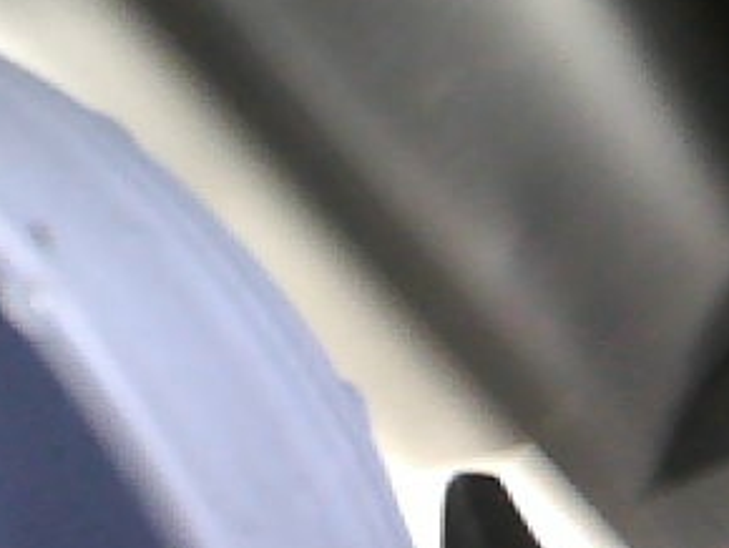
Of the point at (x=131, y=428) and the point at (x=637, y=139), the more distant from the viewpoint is the point at (x=637, y=139).
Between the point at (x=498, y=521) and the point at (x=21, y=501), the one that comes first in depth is the point at (x=498, y=521).
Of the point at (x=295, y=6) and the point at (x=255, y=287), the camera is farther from the point at (x=295, y=6).
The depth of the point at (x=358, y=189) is 29.8 centimetres.
